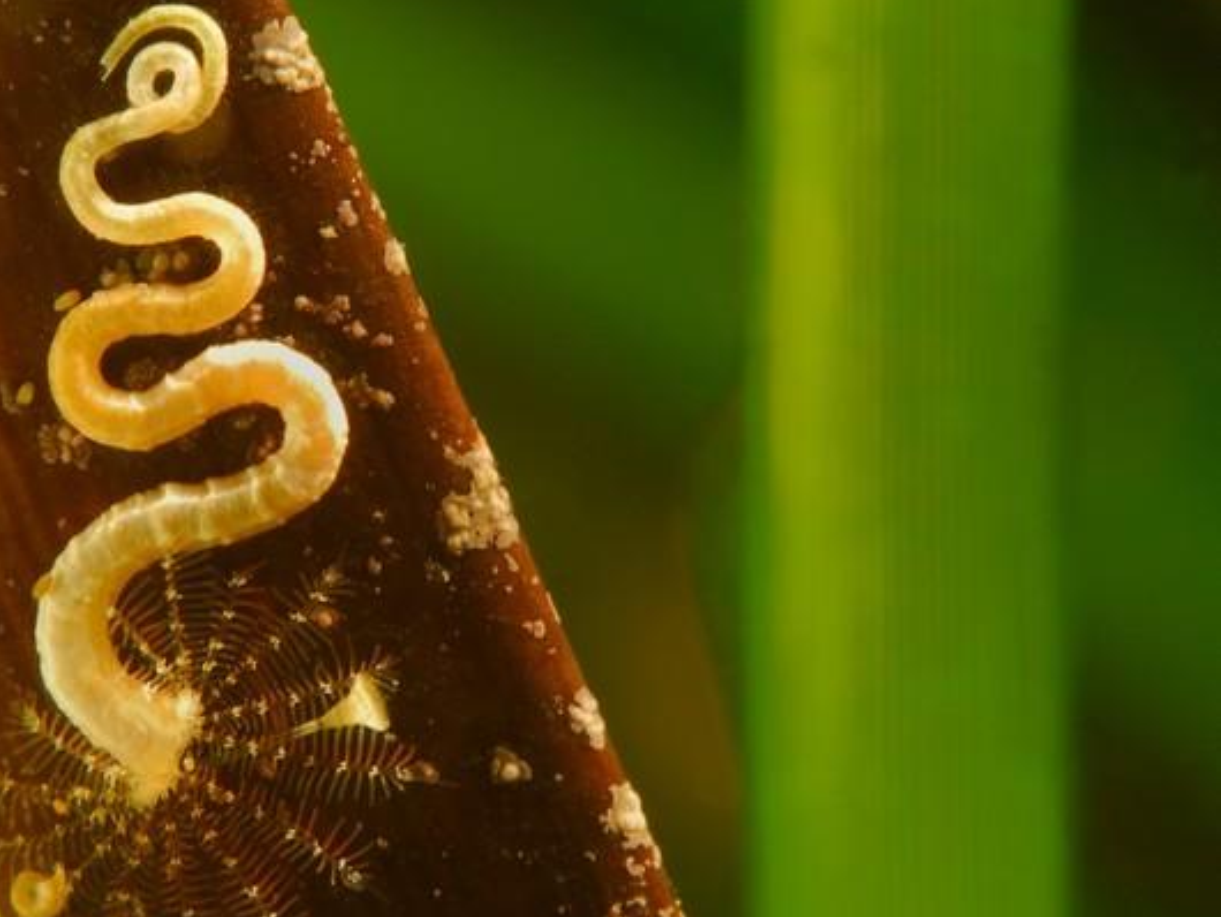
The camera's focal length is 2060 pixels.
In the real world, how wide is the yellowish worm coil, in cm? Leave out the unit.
0.4
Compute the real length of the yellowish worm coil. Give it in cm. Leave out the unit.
1.1
